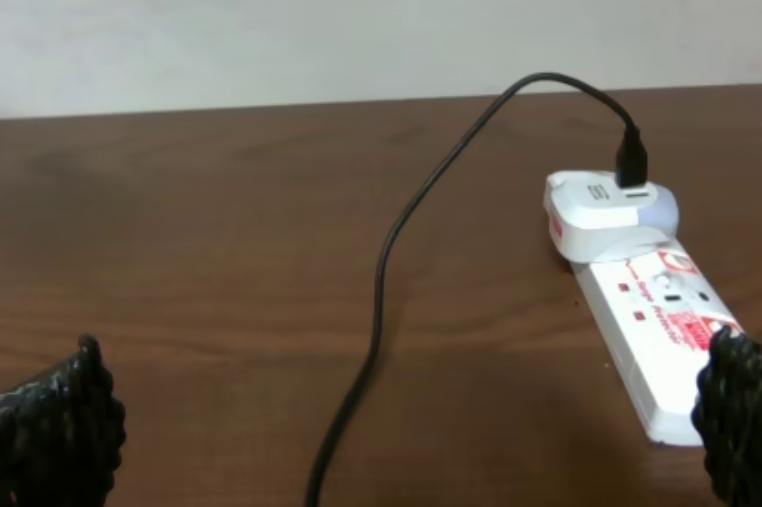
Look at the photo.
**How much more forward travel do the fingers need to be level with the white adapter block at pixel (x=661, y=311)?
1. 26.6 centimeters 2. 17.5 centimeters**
2

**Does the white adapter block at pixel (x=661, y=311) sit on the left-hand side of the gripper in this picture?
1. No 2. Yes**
1

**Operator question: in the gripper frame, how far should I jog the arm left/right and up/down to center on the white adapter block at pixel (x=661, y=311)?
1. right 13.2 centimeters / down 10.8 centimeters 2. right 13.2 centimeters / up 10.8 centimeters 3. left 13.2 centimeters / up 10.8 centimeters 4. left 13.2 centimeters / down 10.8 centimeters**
1

